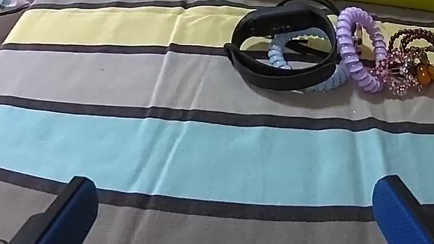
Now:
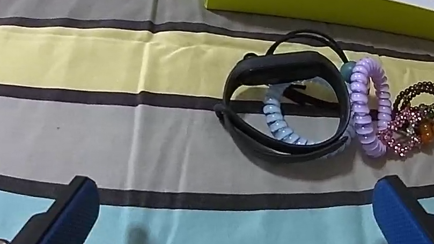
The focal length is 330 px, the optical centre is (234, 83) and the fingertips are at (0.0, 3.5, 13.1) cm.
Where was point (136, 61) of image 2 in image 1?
[169, 26]
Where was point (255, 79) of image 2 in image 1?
[259, 29]
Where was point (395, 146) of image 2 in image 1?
[390, 83]
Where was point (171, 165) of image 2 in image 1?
[187, 92]
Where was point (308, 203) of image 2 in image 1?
[303, 125]
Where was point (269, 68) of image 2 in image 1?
[268, 17]
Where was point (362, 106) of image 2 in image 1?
[351, 47]
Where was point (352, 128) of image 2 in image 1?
[345, 67]
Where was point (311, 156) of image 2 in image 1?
[301, 80]
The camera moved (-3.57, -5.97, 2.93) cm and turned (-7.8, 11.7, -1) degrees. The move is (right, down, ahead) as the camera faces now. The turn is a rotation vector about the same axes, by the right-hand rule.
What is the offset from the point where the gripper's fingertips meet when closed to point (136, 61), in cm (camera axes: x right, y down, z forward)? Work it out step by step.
Same point in image 1: (169, 26)
Lens distortion: small
With the camera's turn undone = (169, 26) rotated by (7.8, -11.7, 1) degrees = (93, -29)
Shift in y = -29 − 61 = -90 px
Pixels from centre = -29 − 83 = -112 px
Depth = (focal length × move down − pixels from centre × move ahead) ÷ shift = (330 × (-5.97) − (-112) × 2.93) ÷ (-90) = (-1970.1 − (-328.16)) ÷ (-90) = -1641.94 ÷ (-90) = 18.2 cm
Right of the camera ≈ -5.6 cm
Down from the camera ≈ -1.2 cm
Offset = (right, down, depth) − fingertips = (-5.6, -1.2, 18.2) − (0.0, 3.5, 13.1) = (-5.6, -4.7, 5.1) cm
Between the fingers? no
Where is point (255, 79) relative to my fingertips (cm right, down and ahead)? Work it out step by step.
Same point in image 1: (259, 29)
Lens distortion: small
With the camera's turn undone = (259, 29) rotated by (7.8, -11.7, 1) degrees = (192, -19)
Shift in y = -19 − 79 = -98 px
Pixels from centre = -19 − 83 = -102 px
Depth = (focal length × move down − pixels from centre × move ahead) ÷ shift = (330 × (-5.97) − (-102) × 2.93) ÷ (-98) = (-1970.1 − (-298.86)) ÷ (-98) = -1671.24 ÷ (-98) = 17.1 cm
Right of the camera = (x − centre x) × depth ÷ focal length = (255 − 234) × 17.1 ÷ 330 = 1.1 cm
Down from the camera = (y − centre y) × depth ÷ focal length = (79 − 83) × 17.1 ÷ 330 = -0.2 cm
Offset = (right, down, depth) − fingertips = (1.1, -0.2, 17.1) − (0.0, 3.5, 13.1) = (1.1, -3.7, 4.0) cm
Between the fingers? no
